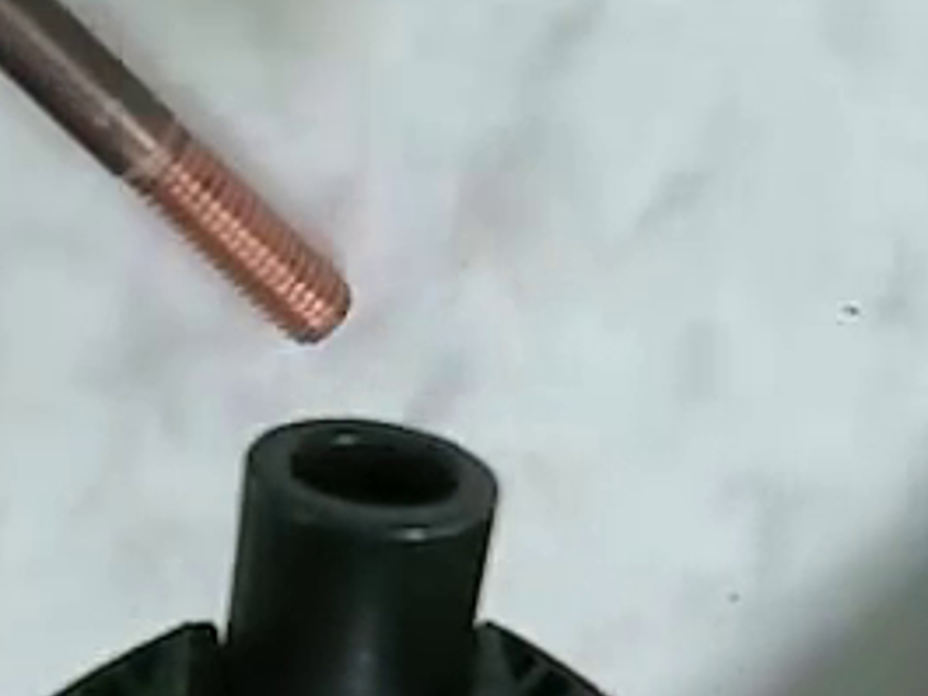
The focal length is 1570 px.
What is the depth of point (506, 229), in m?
0.186
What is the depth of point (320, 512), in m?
0.120
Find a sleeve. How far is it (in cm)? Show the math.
Location: (362, 550)
Opposite edges: (226, 659), (465, 690)
Apparent size = √((465 − 226)² + (690 − 659)²) = 241 px
Real size ≈ 1.9 cm
Distance from the camera = focal length × real size / apparent size = 1570 × 1.9 / 241 = 12.4 cm
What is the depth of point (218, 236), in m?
0.173
